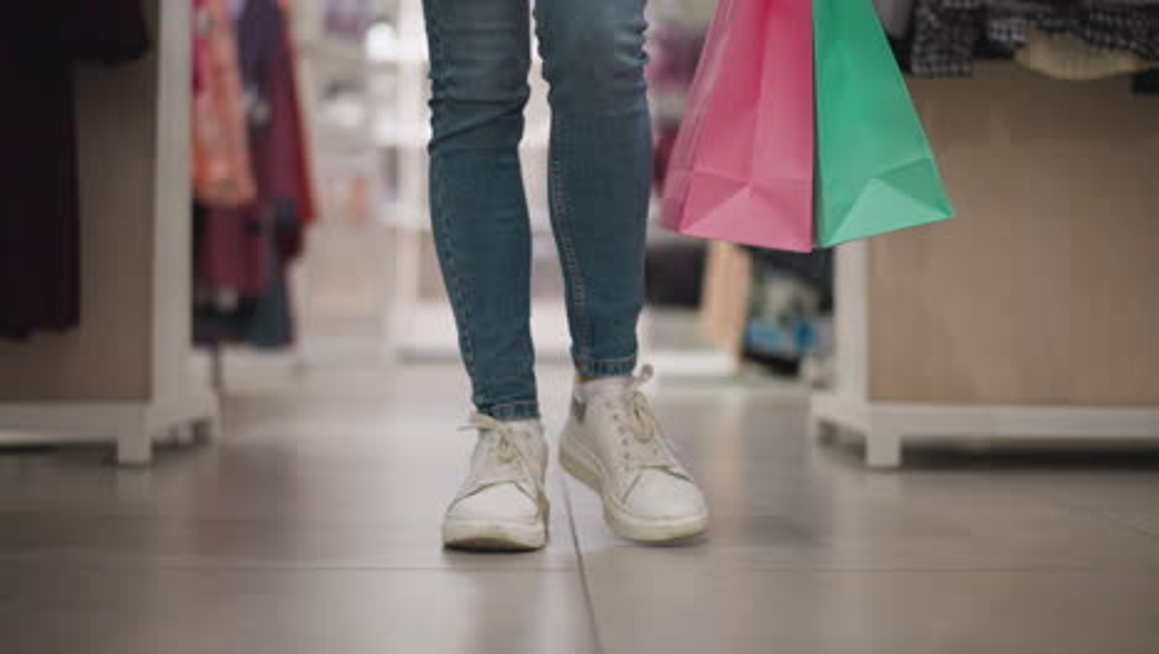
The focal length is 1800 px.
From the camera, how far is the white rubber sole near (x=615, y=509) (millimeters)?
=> 1758
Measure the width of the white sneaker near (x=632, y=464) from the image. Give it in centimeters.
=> 8.5
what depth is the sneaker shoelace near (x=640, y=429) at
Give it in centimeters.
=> 179.3
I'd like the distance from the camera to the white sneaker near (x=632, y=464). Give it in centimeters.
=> 176.4
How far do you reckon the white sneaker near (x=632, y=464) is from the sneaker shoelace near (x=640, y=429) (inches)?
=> 1.7
